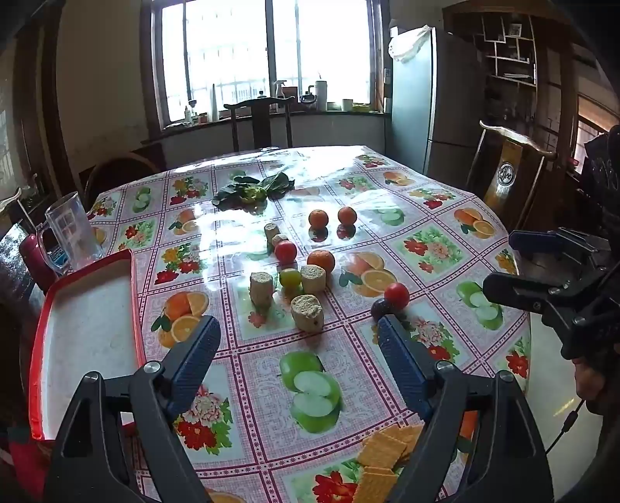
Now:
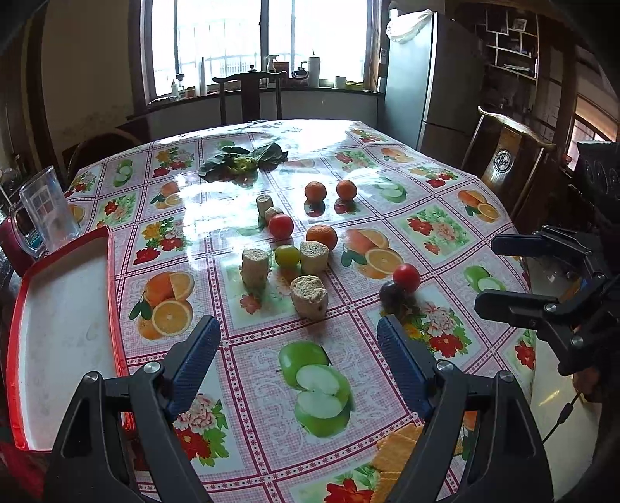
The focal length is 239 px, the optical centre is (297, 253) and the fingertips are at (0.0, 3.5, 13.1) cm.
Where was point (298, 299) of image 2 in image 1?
[297, 315]
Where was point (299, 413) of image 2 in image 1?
[294, 411]
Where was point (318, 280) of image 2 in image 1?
[315, 298]
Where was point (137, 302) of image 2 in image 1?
[158, 317]
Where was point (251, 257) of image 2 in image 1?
[258, 279]
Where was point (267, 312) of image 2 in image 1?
[271, 326]
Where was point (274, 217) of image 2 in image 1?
[279, 244]
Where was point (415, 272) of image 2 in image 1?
[405, 290]
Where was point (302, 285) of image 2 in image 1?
[300, 303]
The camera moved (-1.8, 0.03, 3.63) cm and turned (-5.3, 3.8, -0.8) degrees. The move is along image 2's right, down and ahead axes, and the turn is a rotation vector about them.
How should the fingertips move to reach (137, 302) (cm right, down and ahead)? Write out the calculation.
In image 1: (158, 317)
Lens distortion: too large to triangulate
Depth by eye ~ 22.1 cm
Right of the camera ~ -18.1 cm
Down from the camera ~ 5.5 cm
Offset = (right, down, depth) - fingertips = (-18.1, 5.5, 22.1) - (0.0, 3.5, 13.1) = (-18.1, 2.0, 9.0) cm
Between the fingers? no
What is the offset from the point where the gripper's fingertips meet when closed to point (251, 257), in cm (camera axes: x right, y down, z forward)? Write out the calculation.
In image 1: (258, 279)
Lens distortion: small
With the camera's turn undone = (258, 279) rotated by (5.3, -3.8, 0.8) degrees = (242, 256)
Disparity in x = 242 - 251 = -9 px, too small to triangulate
Depth by eye ~ 22.9 cm
Right of the camera = (x - centre x) * depth / focal length = (251 - 297) * 22.9 / 239 = -4.4 cm
Down from the camera = (y - centre y) * depth / focal length = (257 - 253) * 22.9 / 239 = 0.4 cm
Offset = (right, down, depth) - fingertips = (-4.4, 0.4, 22.9) - (0.0, 3.5, 13.1) = (-4.4, -3.1, 9.8) cm
Between the fingers? no
